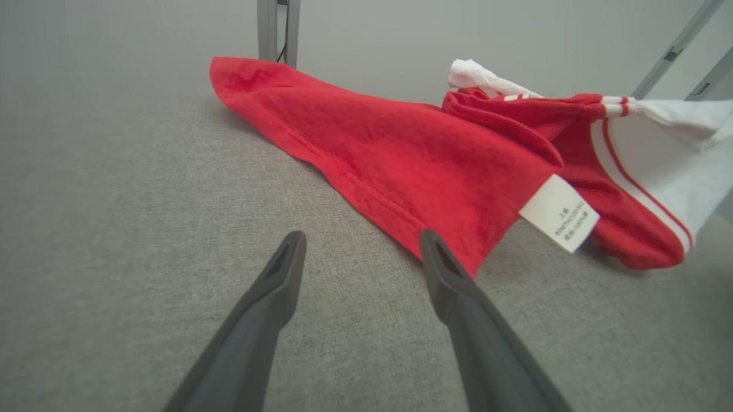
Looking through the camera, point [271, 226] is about 15.3 cm away.
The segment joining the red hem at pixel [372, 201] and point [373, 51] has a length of 50.5 cm.
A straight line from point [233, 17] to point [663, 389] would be 64.8 cm long.
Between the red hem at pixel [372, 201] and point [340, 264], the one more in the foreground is point [340, 264].
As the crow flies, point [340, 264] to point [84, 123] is 21.2 cm.
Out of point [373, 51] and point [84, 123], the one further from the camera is point [373, 51].
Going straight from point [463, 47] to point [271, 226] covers 63.2 cm.
